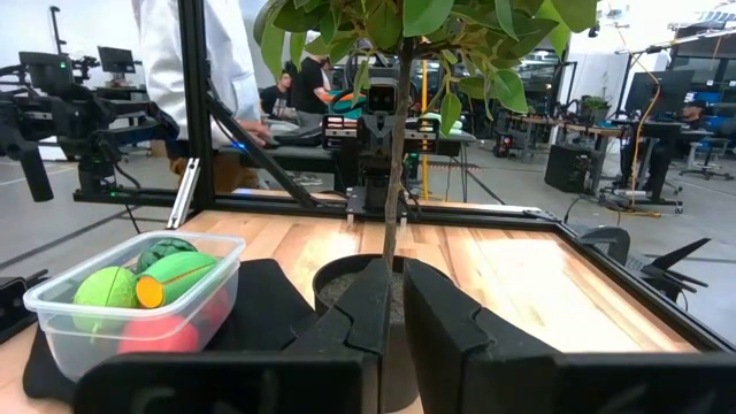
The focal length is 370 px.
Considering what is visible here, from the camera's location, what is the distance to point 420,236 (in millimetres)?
695

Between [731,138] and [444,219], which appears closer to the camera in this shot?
[444,219]

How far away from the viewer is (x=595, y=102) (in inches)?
155.59

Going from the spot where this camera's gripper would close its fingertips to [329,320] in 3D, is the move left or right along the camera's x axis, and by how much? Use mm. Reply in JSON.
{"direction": "left", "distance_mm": 17}

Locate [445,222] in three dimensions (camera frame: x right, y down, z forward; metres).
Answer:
(0.164, 0.025, 0.767)

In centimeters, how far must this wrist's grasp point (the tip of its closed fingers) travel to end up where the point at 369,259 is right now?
26.7

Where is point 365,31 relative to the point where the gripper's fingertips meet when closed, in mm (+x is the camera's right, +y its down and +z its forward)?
(-11, -117, 96)

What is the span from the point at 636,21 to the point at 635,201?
7.081 ft

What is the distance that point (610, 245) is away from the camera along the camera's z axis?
2.207ft

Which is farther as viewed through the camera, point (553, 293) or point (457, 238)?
point (457, 238)

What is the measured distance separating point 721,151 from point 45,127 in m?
6.020

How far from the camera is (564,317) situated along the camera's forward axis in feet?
1.503

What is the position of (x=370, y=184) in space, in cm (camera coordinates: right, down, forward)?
(1.0, -5.2, 75.8)

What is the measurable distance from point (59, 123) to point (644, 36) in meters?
5.339

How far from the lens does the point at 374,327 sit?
0.066 metres

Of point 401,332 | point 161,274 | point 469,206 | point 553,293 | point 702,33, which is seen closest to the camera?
point 401,332

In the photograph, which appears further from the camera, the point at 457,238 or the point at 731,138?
the point at 731,138

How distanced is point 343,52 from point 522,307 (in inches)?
15.83

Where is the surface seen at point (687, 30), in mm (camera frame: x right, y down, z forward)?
(3414, -1911, 3937)

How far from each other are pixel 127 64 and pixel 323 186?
483.5cm

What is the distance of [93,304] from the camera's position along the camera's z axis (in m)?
0.293

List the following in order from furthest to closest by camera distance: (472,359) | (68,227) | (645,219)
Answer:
1. (645,219)
2. (68,227)
3. (472,359)

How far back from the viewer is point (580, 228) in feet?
2.408

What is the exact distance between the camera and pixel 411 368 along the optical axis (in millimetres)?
293

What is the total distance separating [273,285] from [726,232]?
3.875m

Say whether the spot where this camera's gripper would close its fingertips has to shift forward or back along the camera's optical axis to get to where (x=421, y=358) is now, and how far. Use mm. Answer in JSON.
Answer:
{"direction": "back", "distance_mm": 21}

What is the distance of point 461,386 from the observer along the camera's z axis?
67 millimetres
